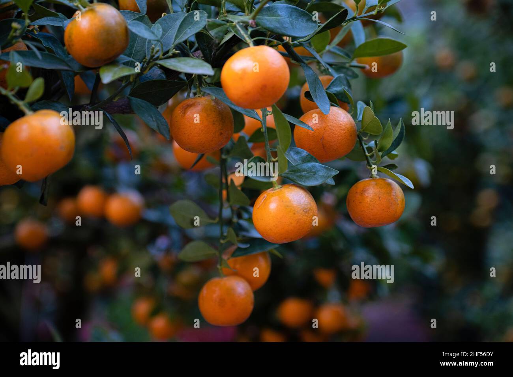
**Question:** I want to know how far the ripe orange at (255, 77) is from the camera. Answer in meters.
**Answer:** 0.371

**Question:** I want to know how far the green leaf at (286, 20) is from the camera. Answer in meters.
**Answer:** 0.402

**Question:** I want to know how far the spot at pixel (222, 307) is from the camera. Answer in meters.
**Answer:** 0.480

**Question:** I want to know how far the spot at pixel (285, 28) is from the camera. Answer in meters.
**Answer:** 0.400

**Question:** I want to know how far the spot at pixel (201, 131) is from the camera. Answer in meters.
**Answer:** 0.415

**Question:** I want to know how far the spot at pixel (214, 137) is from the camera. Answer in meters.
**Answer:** 0.421

